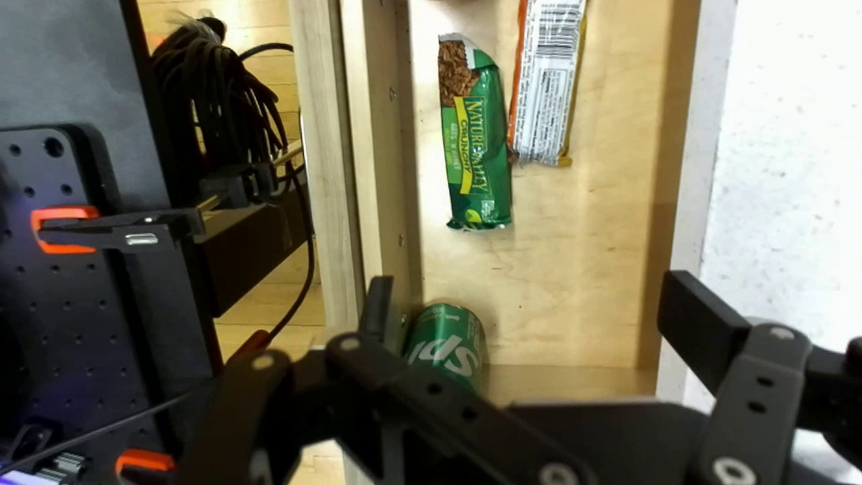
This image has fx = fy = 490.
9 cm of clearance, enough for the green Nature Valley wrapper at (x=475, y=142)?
yes
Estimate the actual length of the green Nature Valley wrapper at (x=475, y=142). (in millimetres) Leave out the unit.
122
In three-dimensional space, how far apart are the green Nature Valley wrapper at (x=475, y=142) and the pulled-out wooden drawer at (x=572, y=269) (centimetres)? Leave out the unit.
13.1
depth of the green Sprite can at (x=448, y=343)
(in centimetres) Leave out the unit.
33.8
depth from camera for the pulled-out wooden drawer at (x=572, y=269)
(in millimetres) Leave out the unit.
379
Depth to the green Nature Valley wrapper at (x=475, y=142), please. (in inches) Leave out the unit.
12.7
